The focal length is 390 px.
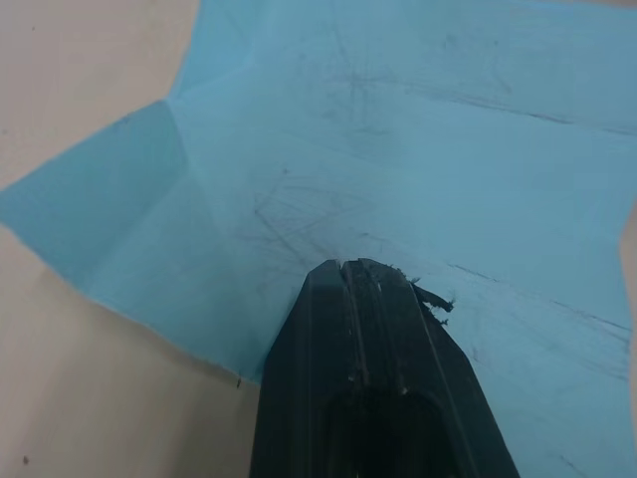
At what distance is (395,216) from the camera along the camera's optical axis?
109 millimetres

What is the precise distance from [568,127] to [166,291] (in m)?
0.13

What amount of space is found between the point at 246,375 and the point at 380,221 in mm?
53

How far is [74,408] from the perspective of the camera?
8.5 centimetres

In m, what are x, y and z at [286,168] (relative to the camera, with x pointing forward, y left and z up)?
(0.115, 0.010, 0.020)

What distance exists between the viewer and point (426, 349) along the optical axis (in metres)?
0.06

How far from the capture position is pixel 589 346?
0.291ft

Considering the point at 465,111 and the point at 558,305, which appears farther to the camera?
the point at 465,111

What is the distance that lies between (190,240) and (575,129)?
0.12 metres

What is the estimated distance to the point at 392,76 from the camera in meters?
0.13

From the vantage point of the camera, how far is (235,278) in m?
0.10

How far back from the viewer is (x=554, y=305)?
93 mm

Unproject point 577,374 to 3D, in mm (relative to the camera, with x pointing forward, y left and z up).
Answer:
(86, -58, -30)

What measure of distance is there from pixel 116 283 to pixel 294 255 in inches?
1.66

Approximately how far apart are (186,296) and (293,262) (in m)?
0.03

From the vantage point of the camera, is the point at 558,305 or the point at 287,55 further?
the point at 287,55

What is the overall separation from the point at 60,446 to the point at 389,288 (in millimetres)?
77

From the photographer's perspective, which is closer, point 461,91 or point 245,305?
point 245,305

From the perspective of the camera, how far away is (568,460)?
7.8cm

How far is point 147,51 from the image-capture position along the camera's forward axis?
13.8 cm

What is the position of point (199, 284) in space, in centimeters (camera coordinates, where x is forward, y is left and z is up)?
(9.4, 2.9, -1.1)
